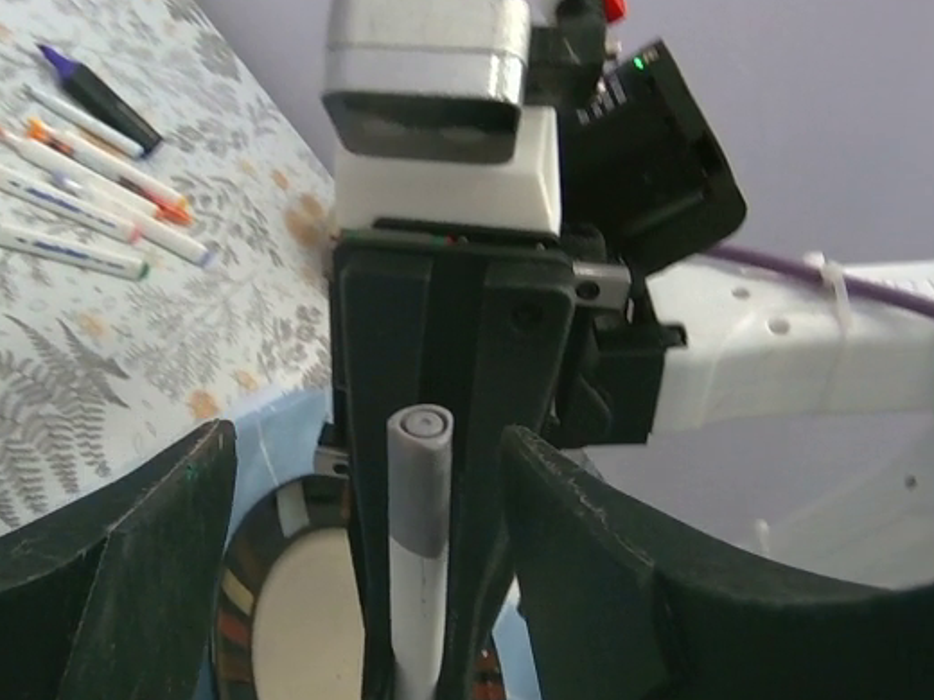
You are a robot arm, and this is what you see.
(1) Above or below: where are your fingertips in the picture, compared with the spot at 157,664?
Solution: above
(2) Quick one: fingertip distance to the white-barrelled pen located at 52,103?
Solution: approx. 41.6 cm
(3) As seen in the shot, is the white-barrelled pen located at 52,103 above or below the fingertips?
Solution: above
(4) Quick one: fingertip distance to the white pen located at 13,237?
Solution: approx. 31.2 cm
